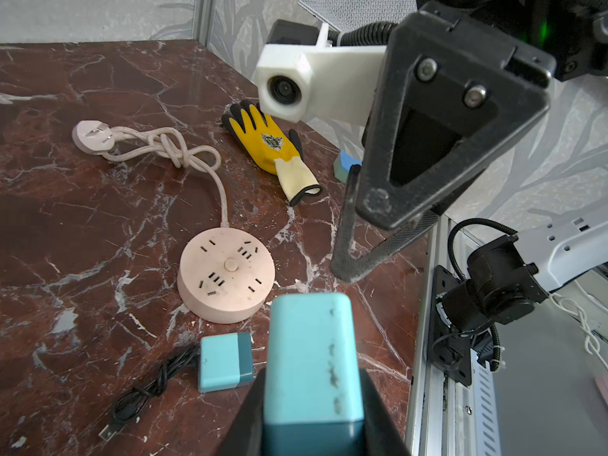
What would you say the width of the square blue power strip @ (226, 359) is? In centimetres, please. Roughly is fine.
Around 4 cm, I'd say.
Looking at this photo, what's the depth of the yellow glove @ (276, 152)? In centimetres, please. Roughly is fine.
Close to 46 cm.
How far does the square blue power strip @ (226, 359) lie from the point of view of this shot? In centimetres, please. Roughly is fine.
Approximately 23 cm.
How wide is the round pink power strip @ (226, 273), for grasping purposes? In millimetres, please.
96 mm or so.
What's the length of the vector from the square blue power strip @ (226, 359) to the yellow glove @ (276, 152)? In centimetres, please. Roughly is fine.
Just about 33 cm.
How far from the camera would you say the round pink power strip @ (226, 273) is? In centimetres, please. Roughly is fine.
28 cm, roughly.
